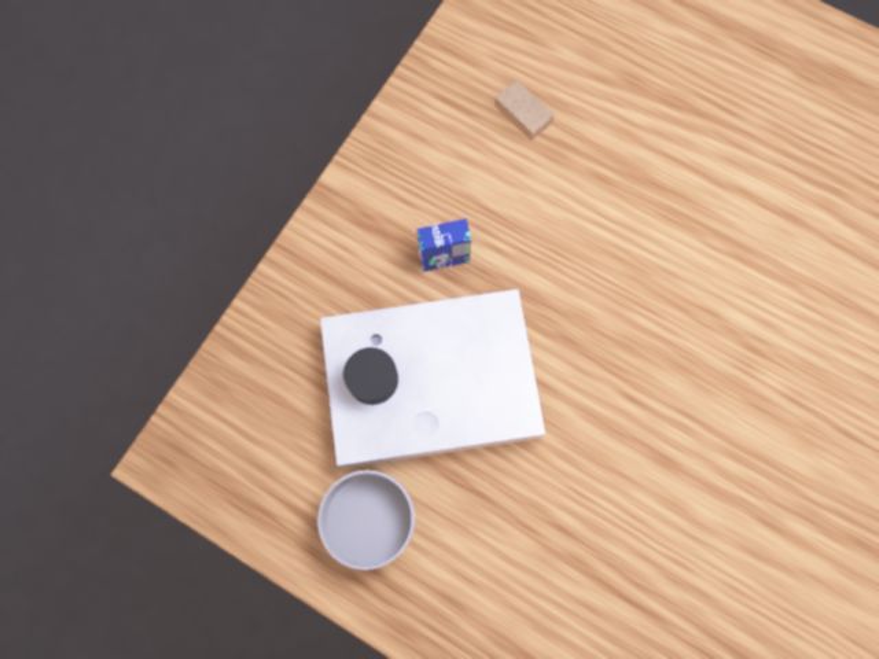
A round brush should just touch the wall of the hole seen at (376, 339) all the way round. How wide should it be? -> 1.4cm
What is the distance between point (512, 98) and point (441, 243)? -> 22.3cm
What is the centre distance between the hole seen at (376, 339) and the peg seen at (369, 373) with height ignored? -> 4.2cm
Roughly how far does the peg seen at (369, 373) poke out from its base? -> 3.2cm
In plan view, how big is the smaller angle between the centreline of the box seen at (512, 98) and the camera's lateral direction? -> 48°
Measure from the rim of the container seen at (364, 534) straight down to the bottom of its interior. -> 3.8cm
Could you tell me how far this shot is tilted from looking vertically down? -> 15°
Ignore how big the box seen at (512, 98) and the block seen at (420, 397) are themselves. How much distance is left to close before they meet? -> 19.5cm
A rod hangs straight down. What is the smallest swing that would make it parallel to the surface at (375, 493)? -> 90°
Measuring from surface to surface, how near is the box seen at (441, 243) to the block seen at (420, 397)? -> 4.6cm
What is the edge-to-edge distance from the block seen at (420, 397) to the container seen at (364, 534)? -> 0.9cm
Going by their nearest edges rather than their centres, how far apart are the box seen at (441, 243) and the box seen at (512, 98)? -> 14.9cm
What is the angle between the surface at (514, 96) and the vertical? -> 90°
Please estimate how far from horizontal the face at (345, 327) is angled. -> 0°
